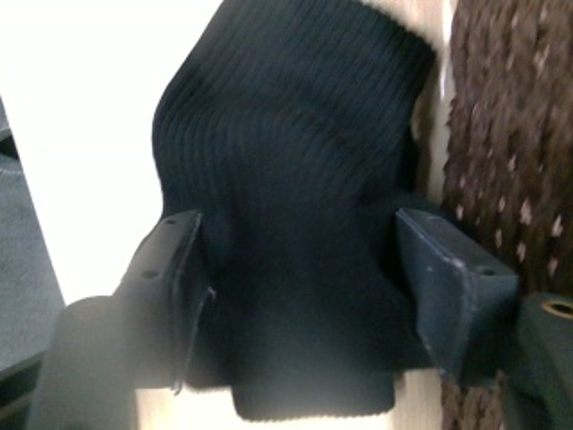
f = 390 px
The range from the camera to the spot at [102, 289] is 170mm.
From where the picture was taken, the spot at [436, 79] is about 138mm away.
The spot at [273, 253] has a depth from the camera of 120mm.
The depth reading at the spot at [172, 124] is 125mm.
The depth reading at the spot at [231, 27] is 118mm.
